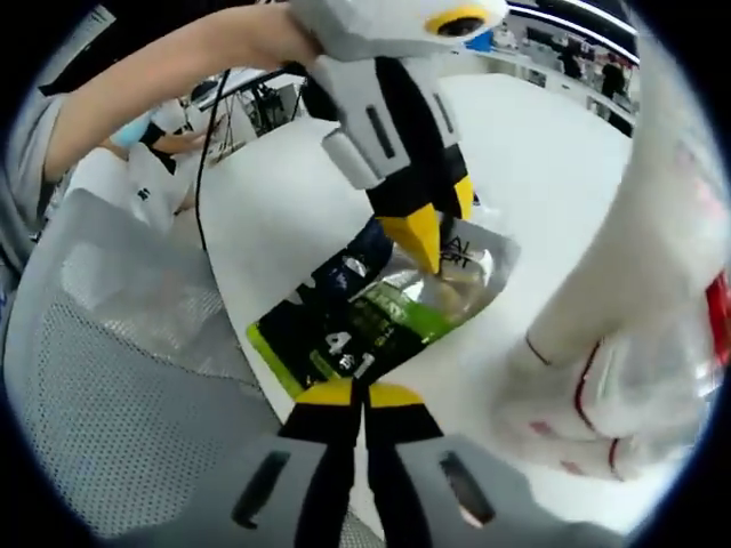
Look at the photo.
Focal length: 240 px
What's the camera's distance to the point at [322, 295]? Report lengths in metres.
0.161
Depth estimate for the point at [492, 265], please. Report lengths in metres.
0.130
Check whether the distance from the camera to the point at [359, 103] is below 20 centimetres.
yes
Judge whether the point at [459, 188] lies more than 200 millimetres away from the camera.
no
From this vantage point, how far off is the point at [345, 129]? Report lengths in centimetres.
8.6
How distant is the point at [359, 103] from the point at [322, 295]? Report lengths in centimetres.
11.9
